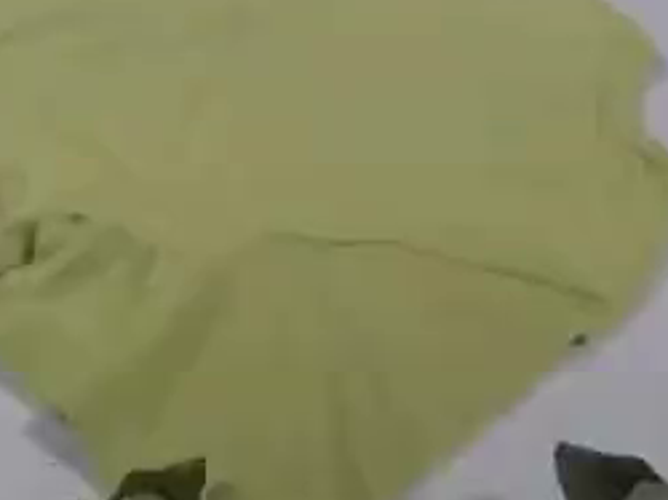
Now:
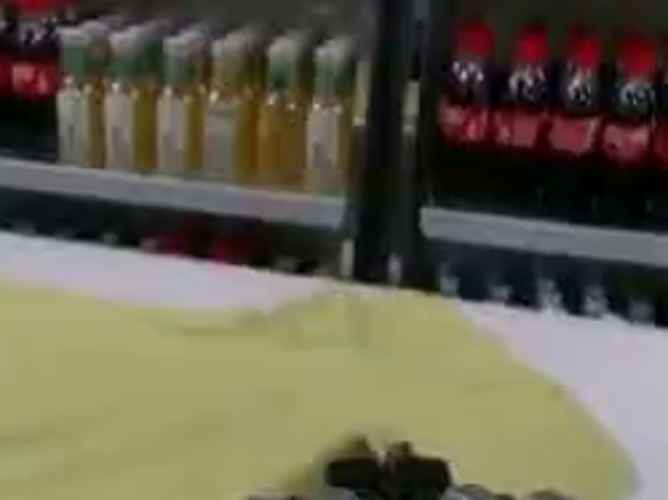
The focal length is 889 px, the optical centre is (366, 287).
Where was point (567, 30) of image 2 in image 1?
out of view
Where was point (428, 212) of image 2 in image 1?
out of view
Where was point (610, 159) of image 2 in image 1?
out of view
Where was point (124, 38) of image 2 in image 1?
out of view
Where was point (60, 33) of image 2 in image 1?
out of view
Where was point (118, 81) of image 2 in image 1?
out of view
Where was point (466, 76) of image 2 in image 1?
out of view
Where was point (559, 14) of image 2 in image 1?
out of view
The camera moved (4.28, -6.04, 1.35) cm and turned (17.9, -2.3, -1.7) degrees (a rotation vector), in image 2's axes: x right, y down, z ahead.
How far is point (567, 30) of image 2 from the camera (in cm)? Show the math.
Same point in image 1: out of view, so can't triangulate
Depth ≈ 139.6 cm
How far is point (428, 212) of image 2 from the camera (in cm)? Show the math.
Same point in image 1: out of view, so can't triangulate
Depth ≈ 118.1 cm
